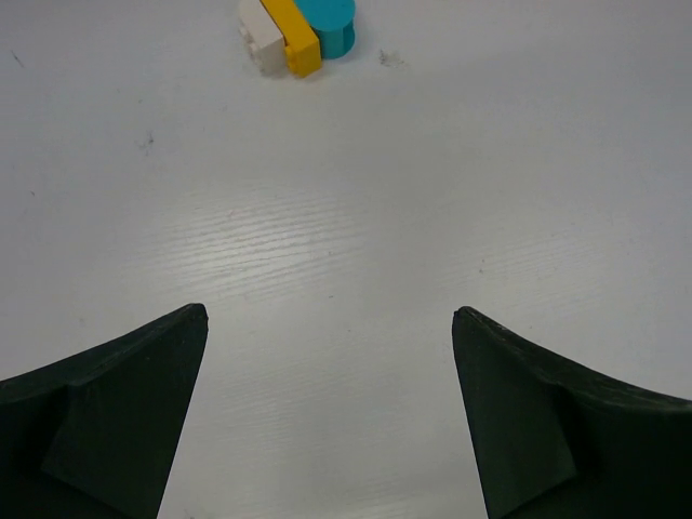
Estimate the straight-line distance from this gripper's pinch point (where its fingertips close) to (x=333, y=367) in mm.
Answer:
145

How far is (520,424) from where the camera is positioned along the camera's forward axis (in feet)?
0.298

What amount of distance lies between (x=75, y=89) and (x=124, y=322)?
190 mm

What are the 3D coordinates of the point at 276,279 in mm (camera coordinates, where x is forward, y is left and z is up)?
(297, 46, -10)

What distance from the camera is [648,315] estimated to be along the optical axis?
11.29 inches

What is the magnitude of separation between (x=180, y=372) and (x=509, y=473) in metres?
0.093

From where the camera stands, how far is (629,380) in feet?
0.917

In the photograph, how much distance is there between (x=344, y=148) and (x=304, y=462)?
8.67 inches

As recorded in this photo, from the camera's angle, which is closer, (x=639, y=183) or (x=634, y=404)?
(x=634, y=404)

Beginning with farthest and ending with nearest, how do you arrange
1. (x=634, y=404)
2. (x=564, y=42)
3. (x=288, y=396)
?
(x=564, y=42) → (x=288, y=396) → (x=634, y=404)

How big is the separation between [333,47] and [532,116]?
15.8cm

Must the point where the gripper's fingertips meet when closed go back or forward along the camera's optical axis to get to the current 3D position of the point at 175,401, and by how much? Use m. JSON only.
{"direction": "back", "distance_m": 0.026}

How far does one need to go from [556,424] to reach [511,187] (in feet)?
0.851

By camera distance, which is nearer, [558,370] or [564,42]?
[558,370]

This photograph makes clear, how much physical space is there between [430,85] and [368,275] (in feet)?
0.506

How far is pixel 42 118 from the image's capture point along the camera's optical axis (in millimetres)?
323

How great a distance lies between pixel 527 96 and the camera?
1.042 ft

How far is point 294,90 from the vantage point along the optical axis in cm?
32.3

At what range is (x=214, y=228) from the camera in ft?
0.999

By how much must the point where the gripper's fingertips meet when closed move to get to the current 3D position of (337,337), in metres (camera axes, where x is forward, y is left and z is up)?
(0.139, -0.003, -0.032)

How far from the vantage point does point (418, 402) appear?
28.0cm

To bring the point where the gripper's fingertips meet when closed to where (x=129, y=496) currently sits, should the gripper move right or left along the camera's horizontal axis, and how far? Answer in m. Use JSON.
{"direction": "left", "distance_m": 0.044}

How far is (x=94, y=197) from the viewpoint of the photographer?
311mm

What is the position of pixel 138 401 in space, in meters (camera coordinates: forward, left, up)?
(0.102, 0.049, -0.033)

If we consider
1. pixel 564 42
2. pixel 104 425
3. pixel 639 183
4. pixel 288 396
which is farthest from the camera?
pixel 564 42

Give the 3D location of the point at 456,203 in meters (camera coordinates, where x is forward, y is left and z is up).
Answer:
(0.304, -0.083, 0.045)

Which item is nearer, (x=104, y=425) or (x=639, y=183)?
(x=104, y=425)
